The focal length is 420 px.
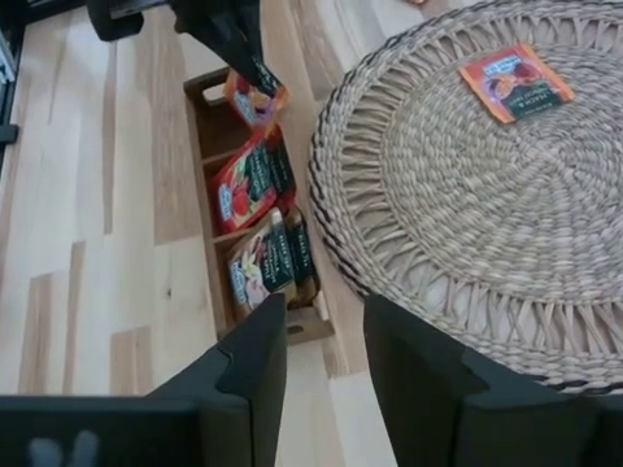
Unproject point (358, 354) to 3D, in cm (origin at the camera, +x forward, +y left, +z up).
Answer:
(31.5, -3.5, -9.0)

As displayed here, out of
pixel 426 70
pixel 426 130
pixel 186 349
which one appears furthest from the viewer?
pixel 426 70

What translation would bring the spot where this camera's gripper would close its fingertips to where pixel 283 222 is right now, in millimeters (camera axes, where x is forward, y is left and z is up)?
(178, 23, 27)

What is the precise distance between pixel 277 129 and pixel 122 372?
9.25 inches

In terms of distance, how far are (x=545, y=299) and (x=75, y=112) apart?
510 mm

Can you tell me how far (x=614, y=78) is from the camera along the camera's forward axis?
37.8cm

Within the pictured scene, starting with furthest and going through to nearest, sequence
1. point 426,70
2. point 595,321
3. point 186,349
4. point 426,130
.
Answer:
point 426,70
point 426,130
point 186,349
point 595,321

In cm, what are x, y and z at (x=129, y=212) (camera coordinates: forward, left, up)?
(40.4, 18.0, 2.1)

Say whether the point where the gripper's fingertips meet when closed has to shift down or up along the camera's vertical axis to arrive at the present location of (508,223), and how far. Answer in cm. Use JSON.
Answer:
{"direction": "up", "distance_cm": 2.7}

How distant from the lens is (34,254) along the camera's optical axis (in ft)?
1.31

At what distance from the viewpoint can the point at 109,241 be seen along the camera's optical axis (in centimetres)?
39.3

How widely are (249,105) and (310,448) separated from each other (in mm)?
267

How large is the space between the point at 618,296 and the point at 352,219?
194 mm

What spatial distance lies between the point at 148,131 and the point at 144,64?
0.351 ft

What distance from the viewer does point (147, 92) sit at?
1.548 ft

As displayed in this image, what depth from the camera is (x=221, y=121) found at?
1.293 ft

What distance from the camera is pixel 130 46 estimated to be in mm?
512

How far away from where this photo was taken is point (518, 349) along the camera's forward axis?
296mm

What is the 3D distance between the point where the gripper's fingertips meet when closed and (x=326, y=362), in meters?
0.22

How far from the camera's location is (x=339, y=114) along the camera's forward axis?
0.41m

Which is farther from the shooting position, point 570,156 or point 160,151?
point 160,151

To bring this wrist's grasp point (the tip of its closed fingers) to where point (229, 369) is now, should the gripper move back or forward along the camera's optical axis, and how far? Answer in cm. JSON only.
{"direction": "back", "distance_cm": 4.3}

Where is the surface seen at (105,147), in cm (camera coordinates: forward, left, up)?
(44.6, 22.4, 9.4)

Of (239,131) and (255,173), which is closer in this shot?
(255,173)

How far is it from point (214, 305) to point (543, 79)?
1.123 ft

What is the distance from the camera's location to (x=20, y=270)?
0.40 metres

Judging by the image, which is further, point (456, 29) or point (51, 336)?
point (456, 29)
